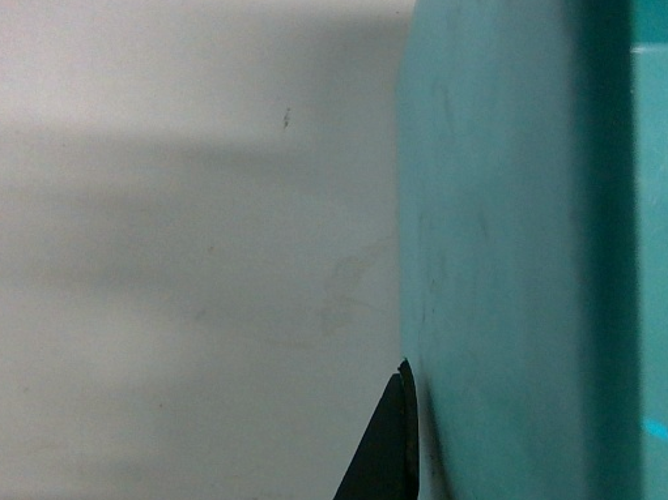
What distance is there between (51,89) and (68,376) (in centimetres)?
6.9

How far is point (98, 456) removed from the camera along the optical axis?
0.412ft

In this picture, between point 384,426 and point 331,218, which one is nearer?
point 384,426

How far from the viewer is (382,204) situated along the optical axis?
13.2 centimetres

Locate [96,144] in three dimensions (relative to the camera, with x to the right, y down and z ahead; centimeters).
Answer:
(-5.7, -2.5, 13.3)

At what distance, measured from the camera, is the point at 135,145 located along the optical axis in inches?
5.26

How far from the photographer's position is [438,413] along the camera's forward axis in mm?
84

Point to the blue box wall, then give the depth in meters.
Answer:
(515, 214), 0.054 meters

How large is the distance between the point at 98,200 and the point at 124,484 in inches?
2.67

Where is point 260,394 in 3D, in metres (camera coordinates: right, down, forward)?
(-0.017, 0.035, 0.127)

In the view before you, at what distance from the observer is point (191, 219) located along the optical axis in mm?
132

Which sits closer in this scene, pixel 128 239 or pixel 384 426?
pixel 384 426

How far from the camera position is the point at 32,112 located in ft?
0.437

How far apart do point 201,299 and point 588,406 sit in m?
0.103

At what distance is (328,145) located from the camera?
13.4 cm

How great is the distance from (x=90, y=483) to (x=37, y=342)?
3.5 centimetres

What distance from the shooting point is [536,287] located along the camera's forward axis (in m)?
0.049
